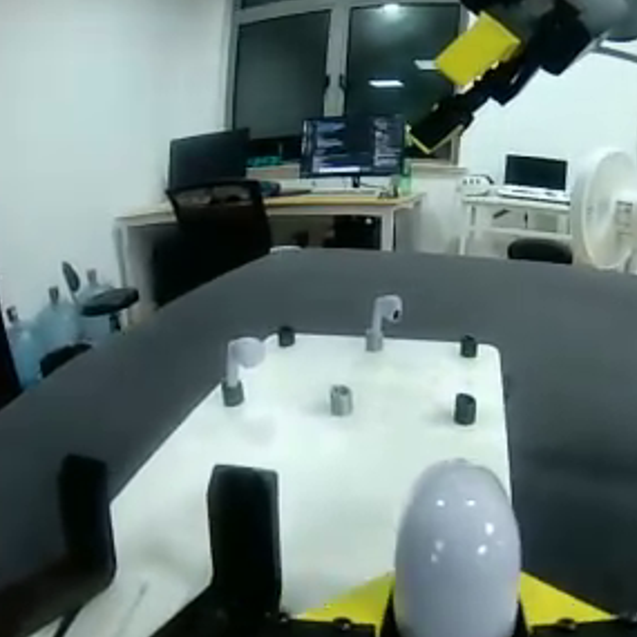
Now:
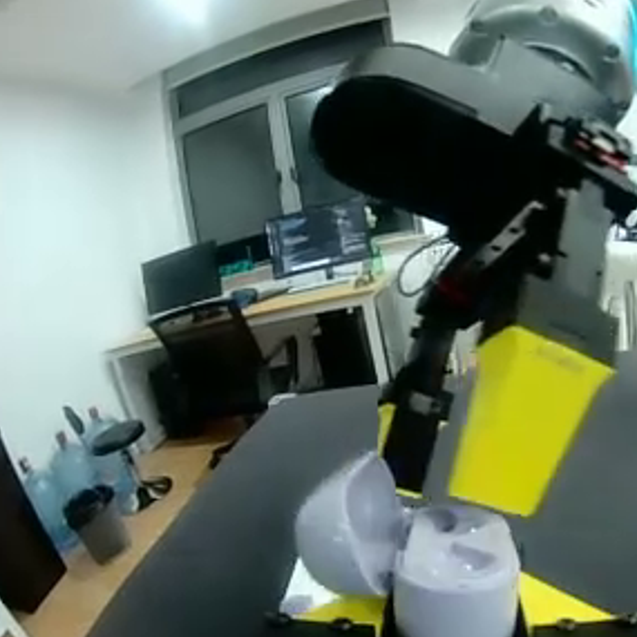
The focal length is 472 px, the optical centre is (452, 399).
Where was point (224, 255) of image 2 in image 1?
[255, 148]
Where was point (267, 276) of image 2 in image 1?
[293, 174]
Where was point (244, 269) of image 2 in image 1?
[272, 164]
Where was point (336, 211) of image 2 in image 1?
[377, 123]
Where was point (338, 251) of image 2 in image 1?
[370, 162]
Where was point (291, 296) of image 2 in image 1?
[313, 195]
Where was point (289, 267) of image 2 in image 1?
[317, 168]
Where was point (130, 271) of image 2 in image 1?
[158, 148]
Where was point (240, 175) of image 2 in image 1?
[287, 76]
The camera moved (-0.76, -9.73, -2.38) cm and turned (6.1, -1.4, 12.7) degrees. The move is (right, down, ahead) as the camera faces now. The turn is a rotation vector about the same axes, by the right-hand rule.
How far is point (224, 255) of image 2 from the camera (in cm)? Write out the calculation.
Match in image 1: (255, 148)
Lens distortion: too large to triangulate
Depth ≈ 297.1 cm
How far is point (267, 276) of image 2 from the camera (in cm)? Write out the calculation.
Match in image 1: (293, 174)
Lens distortion: too large to triangulate
Depth ≈ 278.0 cm
